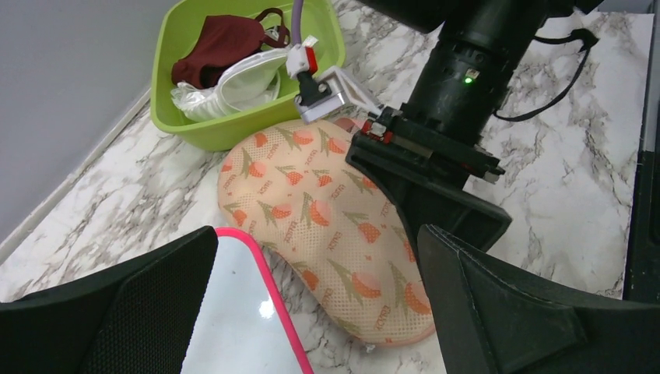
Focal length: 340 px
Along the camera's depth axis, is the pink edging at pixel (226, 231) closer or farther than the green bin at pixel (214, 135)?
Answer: Closer
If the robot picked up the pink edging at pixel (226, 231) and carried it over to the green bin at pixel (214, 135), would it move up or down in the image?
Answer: Up
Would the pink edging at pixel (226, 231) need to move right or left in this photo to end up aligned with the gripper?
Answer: Right
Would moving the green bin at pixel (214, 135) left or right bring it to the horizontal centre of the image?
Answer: Right
